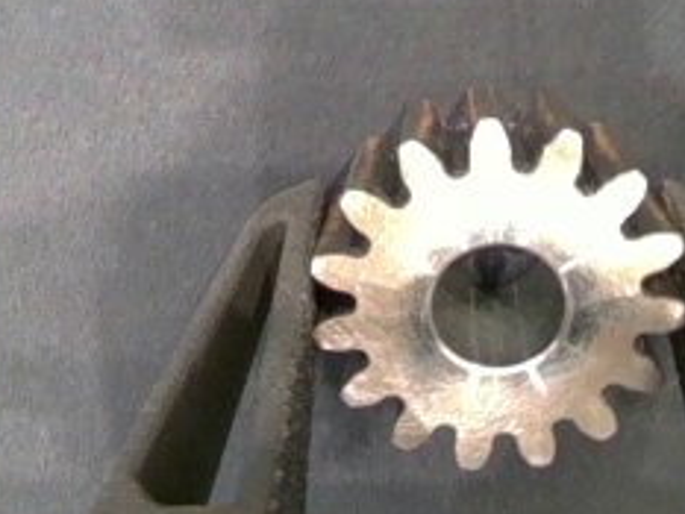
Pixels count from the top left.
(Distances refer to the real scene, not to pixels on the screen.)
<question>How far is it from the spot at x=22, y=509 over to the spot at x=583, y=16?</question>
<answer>About 110 mm apart.</answer>
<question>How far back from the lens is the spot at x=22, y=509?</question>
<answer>Estimated at 150 mm.</answer>
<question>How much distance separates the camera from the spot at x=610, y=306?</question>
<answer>About 104 mm from the camera.</answer>
